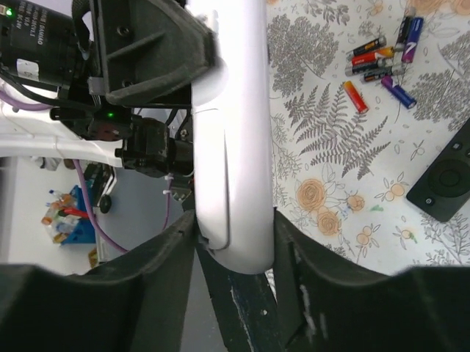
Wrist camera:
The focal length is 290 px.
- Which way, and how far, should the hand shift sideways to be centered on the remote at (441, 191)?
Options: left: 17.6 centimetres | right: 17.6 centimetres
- right: 17.6 centimetres
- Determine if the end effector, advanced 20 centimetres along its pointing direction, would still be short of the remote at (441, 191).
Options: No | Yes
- No
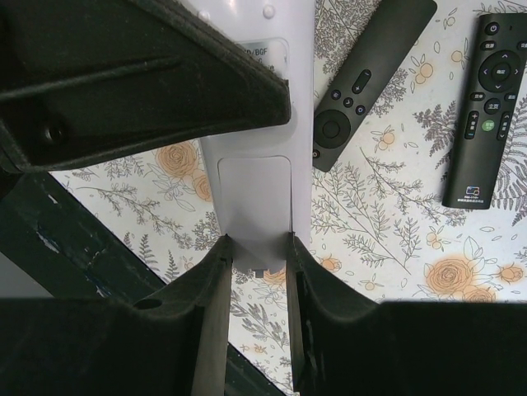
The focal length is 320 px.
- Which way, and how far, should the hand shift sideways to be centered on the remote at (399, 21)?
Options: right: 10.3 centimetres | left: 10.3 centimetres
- right: 10.3 centimetres
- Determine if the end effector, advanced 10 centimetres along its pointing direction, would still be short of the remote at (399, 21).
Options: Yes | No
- Yes
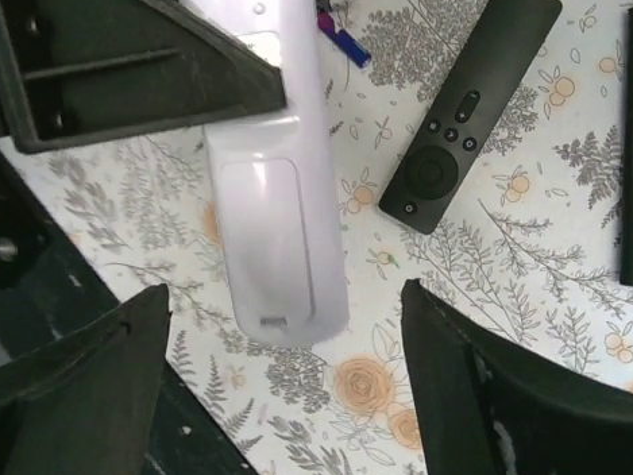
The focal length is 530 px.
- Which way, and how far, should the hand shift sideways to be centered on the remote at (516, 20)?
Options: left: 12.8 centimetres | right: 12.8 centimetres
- right: 12.8 centimetres
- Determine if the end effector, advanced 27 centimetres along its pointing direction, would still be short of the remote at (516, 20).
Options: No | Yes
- No
